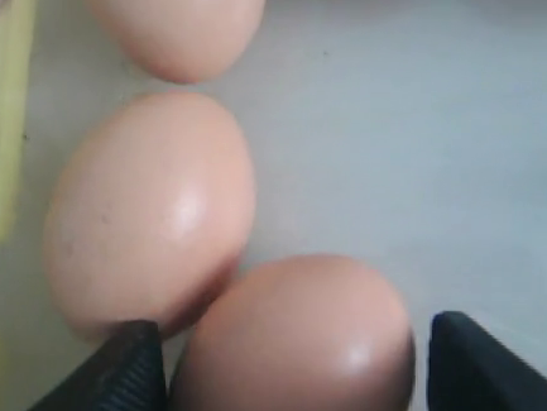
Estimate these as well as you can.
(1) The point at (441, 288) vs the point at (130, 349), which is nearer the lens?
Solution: the point at (130, 349)
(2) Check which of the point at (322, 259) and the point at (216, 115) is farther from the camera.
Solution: the point at (216, 115)
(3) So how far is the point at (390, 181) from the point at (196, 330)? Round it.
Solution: around 6 cm
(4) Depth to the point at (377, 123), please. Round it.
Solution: around 15 cm
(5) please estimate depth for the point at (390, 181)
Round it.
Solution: around 15 cm
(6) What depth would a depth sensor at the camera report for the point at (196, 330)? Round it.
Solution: around 12 cm
